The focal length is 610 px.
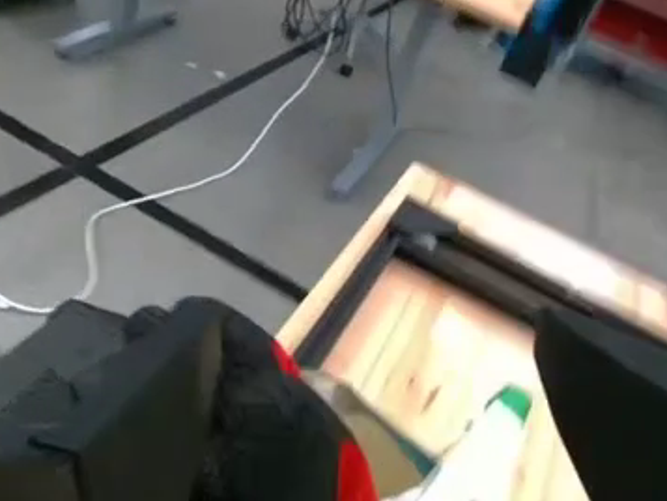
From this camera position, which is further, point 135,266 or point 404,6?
point 404,6

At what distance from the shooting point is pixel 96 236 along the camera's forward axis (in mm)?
1674

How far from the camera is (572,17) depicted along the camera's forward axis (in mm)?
4066

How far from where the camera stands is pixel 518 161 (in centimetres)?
286.1

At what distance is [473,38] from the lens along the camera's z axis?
4.04 metres

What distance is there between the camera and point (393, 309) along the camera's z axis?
20.61 inches

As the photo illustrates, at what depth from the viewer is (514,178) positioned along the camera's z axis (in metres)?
2.72

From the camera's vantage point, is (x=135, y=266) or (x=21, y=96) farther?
(x=21, y=96)

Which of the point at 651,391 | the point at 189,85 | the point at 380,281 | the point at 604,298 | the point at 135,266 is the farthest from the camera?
the point at 189,85

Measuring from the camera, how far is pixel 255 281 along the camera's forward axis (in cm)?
174.6

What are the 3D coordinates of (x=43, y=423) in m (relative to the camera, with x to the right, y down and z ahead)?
(-0.032, 0.019, 0.066)

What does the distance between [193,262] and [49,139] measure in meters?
0.68

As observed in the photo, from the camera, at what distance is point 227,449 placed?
0.12m

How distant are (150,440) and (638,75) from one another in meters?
4.77

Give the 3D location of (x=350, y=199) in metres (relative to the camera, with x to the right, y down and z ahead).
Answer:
(0.060, -0.188, 2.191)

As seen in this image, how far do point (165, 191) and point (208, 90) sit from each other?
2.357 feet

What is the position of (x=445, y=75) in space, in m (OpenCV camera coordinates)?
(0.627, -0.980, 3.366)

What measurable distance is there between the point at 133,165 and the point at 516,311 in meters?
1.66

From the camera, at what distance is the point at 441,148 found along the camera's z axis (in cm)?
271.7

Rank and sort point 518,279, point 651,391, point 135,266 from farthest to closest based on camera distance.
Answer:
point 135,266, point 518,279, point 651,391

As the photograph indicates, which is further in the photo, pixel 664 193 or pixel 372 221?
pixel 664 193

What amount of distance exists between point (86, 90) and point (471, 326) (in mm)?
2071

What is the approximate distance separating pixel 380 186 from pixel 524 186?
77.5 cm
